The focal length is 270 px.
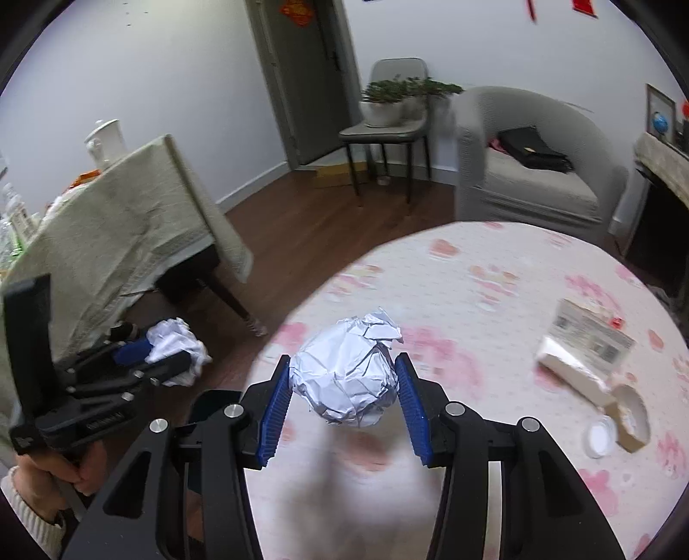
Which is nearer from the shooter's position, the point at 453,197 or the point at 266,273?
the point at 266,273

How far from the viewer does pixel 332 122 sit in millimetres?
2290

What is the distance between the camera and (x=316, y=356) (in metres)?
0.112

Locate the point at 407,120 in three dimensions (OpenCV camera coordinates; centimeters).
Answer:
(34.0, -91.3, 117.8)

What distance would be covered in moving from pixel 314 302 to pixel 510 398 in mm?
188

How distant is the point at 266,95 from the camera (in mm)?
1682

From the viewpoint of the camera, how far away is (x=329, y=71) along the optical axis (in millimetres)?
1938

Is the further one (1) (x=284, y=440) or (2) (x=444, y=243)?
(2) (x=444, y=243)

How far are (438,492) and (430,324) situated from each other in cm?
13.0

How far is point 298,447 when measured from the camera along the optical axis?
0.155 metres

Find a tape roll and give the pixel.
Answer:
(631,416)

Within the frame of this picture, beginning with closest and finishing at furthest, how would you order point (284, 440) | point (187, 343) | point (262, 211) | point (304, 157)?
point (284, 440) < point (187, 343) < point (262, 211) < point (304, 157)

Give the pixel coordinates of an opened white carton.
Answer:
[585, 353]

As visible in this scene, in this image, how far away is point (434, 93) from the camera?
38.63 inches

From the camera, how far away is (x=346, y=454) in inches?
5.82

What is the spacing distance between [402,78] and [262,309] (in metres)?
1.355

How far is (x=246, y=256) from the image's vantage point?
0.643m

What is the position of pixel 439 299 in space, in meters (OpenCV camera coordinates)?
(0.084, 0.008, 0.223)

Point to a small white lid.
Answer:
[600,436]

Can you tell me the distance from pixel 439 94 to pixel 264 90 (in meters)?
1.473
